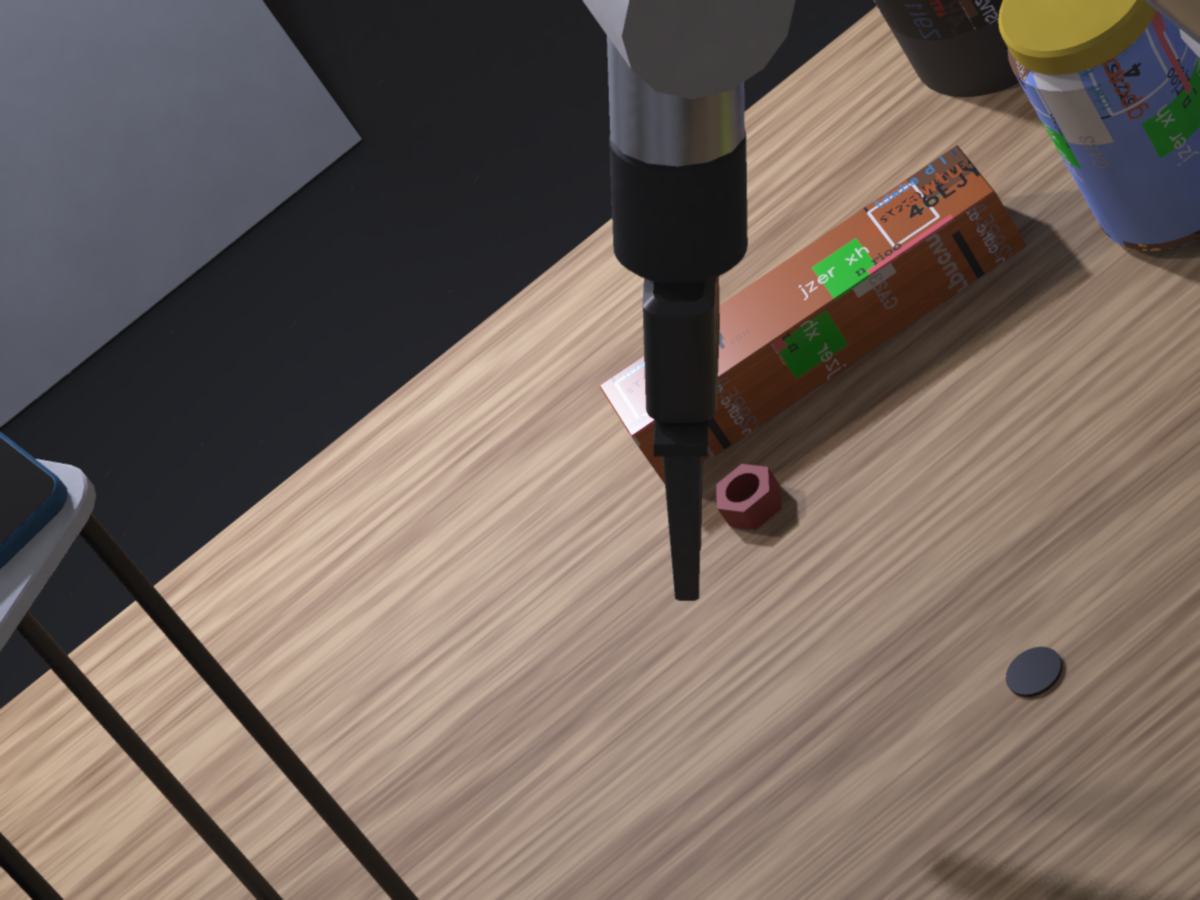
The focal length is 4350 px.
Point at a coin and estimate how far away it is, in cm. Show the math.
Pixel: (1034, 671)
Opposite edges: (1008, 684), (1060, 658)
Size in pixels = √((1060 - 1008)² + (684 - 658)²) = 58 px
True size ≈ 2.4 cm
Depth = focal length × true size / size in pixels = 4350 × 2.4 / 58 = 180.0 cm
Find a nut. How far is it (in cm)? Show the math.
Pixel: (743, 488)
Opposite edges: (723, 517), (773, 476)
Size in pixels = √((773 - 723)² + (517 - 476)²) = 65 px
True size ≈ 2.9 cm
Depth = focal length × true size / size in pixels = 4350 × 2.9 / 65 = 194.1 cm
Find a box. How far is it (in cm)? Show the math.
Pixel: (840, 299)
Opposite edges: (798, 252), (867, 353)
Size in pixels = √((867 - 798)² + (353 - 252)²) = 122 px
True size ≈ 5.6 cm
Depth = focal length × true size / size in pixels = 4350 × 5.6 / 122 = 199.7 cm
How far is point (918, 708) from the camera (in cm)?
183.7
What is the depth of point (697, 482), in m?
1.73
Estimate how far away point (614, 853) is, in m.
1.86
